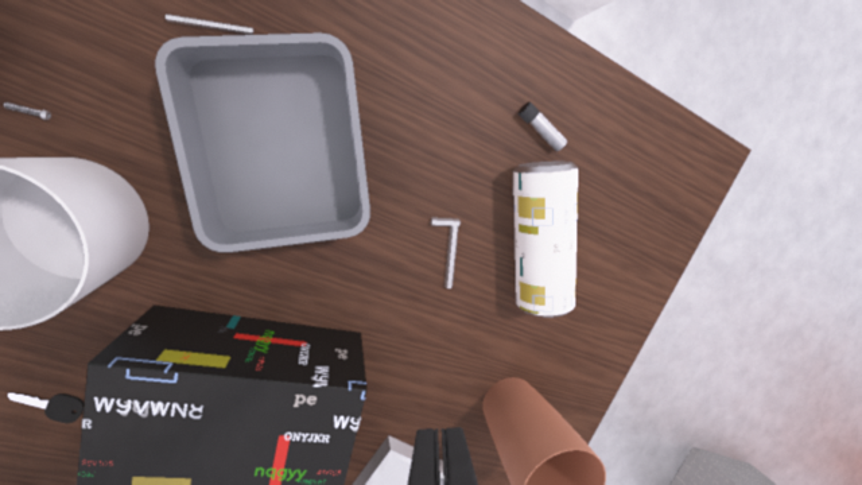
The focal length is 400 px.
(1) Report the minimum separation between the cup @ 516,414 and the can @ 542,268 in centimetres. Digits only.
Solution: 8.4
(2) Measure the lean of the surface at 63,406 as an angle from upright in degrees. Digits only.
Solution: 90
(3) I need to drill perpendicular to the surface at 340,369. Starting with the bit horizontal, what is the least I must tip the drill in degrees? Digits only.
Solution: 0
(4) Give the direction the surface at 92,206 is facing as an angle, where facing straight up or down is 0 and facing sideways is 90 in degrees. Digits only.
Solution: 89
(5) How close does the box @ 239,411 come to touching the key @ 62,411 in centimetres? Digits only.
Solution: 4.2
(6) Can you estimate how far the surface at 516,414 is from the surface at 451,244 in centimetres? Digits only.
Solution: 16.6
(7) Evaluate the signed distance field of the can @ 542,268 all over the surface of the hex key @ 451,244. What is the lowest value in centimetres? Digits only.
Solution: 4.9
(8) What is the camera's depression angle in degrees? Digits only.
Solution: 71
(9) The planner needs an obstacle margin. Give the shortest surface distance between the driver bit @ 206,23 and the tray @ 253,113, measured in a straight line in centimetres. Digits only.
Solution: 1.0
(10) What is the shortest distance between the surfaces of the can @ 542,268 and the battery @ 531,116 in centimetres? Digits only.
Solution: 0.9
